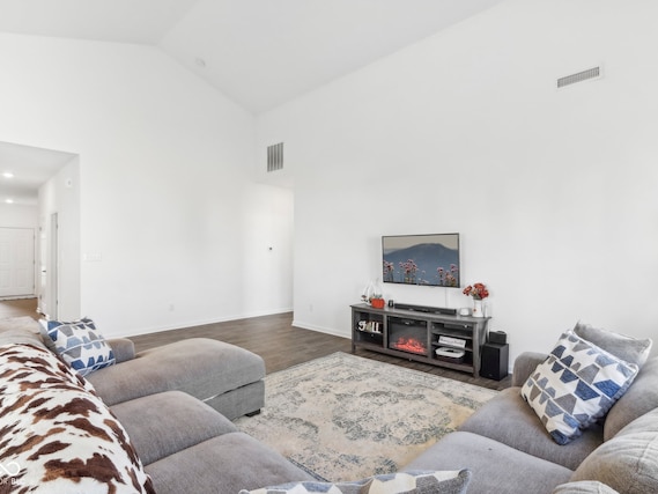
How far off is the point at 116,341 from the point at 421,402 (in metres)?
2.36

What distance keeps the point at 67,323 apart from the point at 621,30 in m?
4.81

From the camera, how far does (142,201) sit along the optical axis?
573cm

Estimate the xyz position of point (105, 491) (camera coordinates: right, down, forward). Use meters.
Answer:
(-0.39, 0.43, 0.66)

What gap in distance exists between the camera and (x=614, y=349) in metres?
1.74

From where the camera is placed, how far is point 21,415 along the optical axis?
0.88 meters

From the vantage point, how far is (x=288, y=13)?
445 centimetres

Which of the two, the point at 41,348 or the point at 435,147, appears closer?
the point at 41,348

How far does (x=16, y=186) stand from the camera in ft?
26.5

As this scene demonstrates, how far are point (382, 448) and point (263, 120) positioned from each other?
594 centimetres

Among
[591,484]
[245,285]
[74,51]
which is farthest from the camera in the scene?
[245,285]

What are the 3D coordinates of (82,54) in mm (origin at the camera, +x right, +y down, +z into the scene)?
(-3340, -2611, 5162)

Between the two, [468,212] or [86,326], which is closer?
[86,326]

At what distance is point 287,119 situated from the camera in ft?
20.6

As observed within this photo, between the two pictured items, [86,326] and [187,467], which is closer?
[187,467]

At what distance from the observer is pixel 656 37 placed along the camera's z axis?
2.92 metres

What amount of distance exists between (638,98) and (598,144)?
430 mm

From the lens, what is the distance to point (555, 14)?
3.39 m

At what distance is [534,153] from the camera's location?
3562 mm

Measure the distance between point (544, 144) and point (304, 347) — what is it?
352cm

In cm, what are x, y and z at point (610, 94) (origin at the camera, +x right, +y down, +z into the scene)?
(245, -133, 314)

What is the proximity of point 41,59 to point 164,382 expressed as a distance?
4876 mm

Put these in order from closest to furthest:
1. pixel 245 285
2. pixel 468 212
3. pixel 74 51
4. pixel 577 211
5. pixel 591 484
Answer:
1. pixel 591 484
2. pixel 577 211
3. pixel 468 212
4. pixel 74 51
5. pixel 245 285
